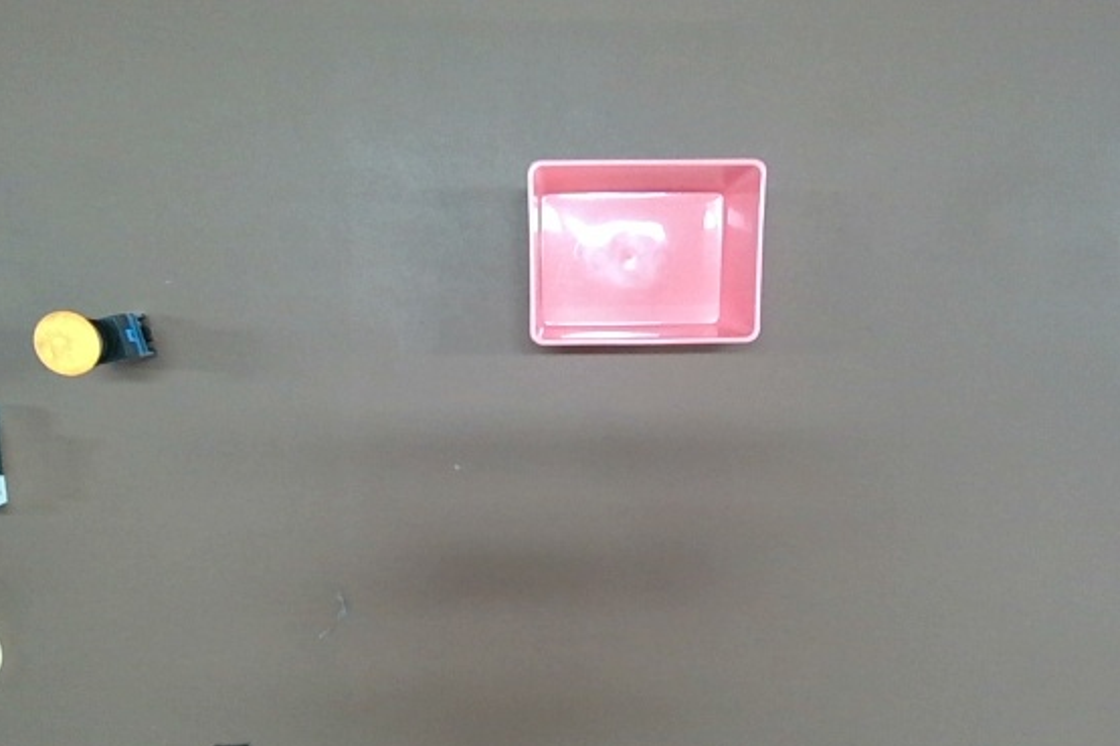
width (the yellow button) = 41 millimetres
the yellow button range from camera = 472 millimetres
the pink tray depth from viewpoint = 542 millimetres
